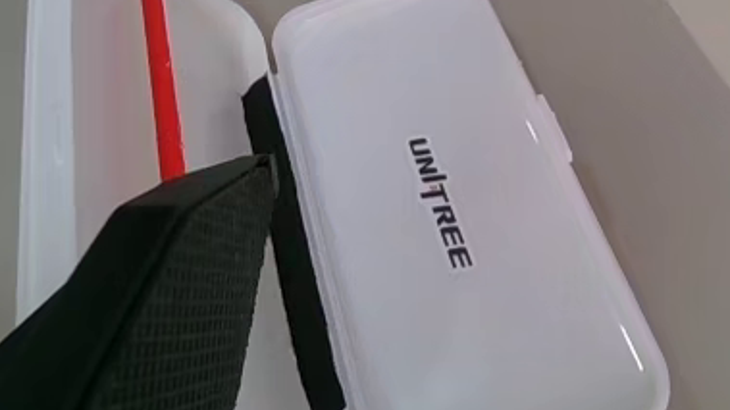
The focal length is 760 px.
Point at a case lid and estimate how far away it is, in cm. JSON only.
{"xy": [495, 345], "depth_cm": 21.8}
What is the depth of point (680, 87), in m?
0.31
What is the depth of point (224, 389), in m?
0.08
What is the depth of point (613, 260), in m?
0.23
